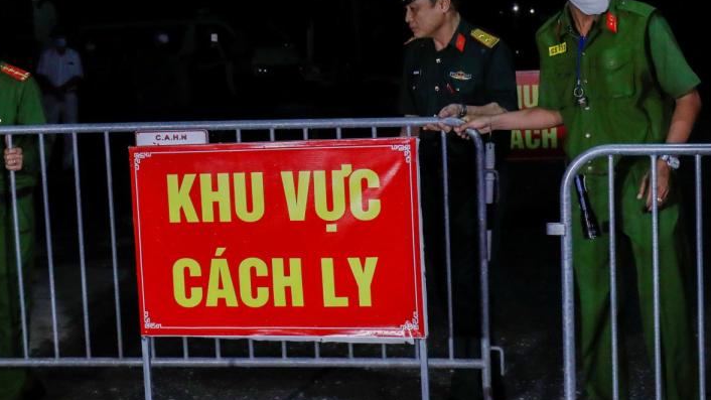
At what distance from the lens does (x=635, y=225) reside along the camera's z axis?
5.23 meters

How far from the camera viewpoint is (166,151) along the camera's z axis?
17.1 ft

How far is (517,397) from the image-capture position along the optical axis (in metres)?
6.42

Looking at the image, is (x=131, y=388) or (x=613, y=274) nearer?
(x=613, y=274)

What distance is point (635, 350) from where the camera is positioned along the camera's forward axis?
23.4 ft

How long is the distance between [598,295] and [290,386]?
1917mm

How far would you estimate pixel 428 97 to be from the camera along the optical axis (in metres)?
6.13

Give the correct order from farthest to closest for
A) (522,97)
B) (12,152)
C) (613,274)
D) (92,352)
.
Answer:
(522,97), (92,352), (12,152), (613,274)

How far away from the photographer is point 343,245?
514 centimetres

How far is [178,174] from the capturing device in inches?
206

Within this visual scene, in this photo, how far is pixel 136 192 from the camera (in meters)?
5.26

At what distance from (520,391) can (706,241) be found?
3.76m

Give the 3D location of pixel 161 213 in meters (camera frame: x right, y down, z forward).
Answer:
(-0.77, 0.05, 5.27)

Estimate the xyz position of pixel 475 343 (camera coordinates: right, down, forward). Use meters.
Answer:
(0.55, 0.66, 6.09)

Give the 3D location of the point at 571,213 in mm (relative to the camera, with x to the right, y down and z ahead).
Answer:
(850, 52, 5230)

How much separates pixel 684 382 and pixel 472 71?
1.70 m

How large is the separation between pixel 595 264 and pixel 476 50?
1.22 m

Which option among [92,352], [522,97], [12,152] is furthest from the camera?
[522,97]

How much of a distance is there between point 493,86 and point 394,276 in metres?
1.30

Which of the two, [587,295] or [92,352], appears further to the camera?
[92,352]

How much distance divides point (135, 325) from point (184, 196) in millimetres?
3069

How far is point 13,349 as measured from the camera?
6.35 meters

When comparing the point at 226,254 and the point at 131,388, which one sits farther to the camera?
the point at 131,388
